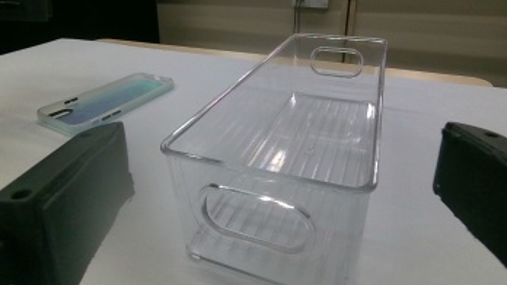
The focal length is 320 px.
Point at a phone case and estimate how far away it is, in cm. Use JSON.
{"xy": [88, 109], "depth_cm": 36.1}
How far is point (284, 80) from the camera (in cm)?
33.7
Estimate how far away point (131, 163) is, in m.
0.267
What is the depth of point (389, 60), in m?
1.484
